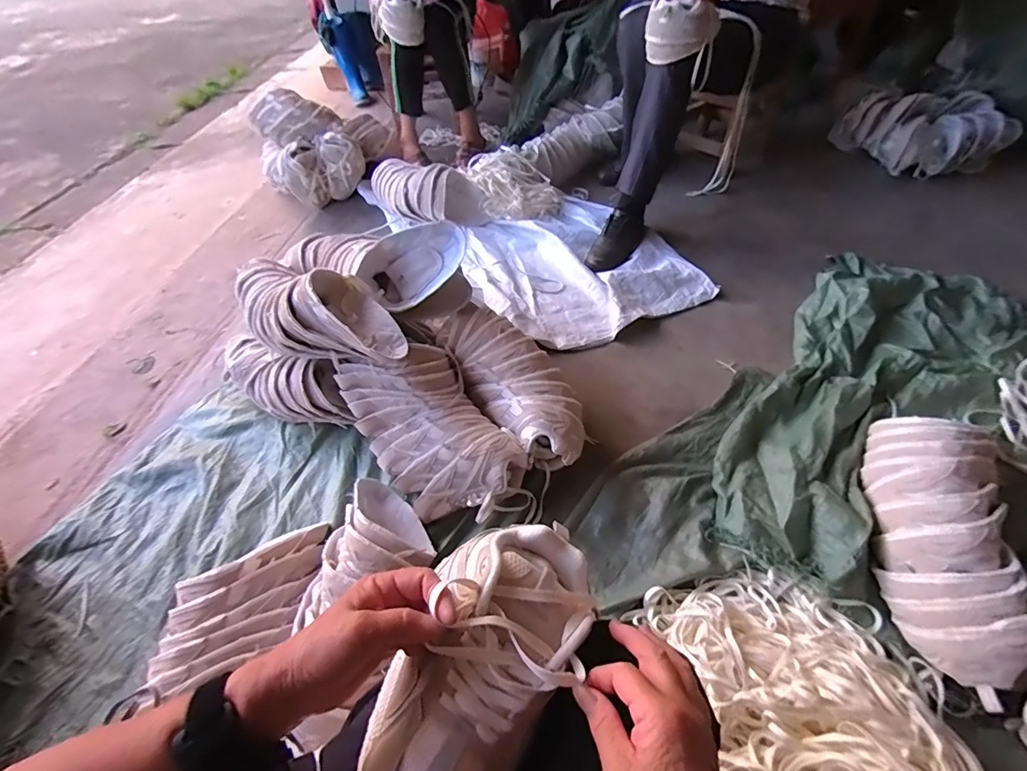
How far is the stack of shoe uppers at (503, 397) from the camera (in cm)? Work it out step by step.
Opposite edges: (446, 318), (580, 455)
Actual size ≈ 38.3 cm
Size in the image = √((580 - 446)² + (455 - 318)²) = 192 px
Focal length ≈ 460 px
Depth = focal length × actual size / size in the image = 460 × 38.3 / 192 = 91.8 cm
